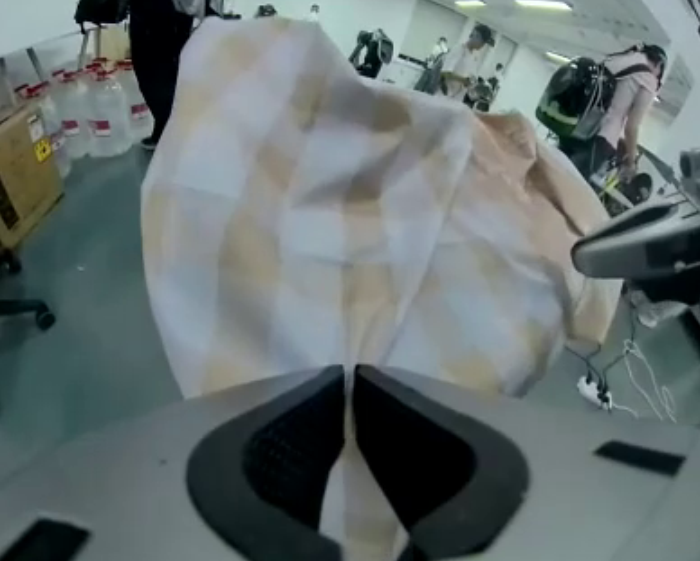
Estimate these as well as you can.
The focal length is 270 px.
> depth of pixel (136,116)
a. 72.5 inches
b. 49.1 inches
b
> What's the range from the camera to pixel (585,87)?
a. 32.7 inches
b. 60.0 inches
a
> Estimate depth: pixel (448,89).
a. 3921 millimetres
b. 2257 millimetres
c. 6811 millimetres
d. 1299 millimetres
b
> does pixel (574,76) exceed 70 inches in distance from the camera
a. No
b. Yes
a
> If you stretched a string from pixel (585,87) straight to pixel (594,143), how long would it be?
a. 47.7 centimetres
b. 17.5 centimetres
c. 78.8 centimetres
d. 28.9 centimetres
d
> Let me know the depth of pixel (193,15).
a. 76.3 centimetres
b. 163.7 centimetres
a
